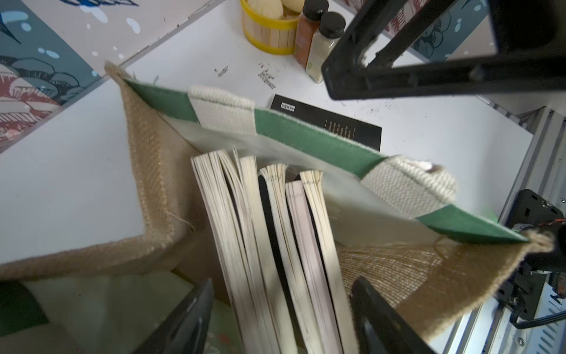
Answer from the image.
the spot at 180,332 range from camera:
7 centimetres
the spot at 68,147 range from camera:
34 centimetres
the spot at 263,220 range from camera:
12 centimetres
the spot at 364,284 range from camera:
9 centimetres
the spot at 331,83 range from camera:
8 centimetres
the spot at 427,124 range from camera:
40 centimetres
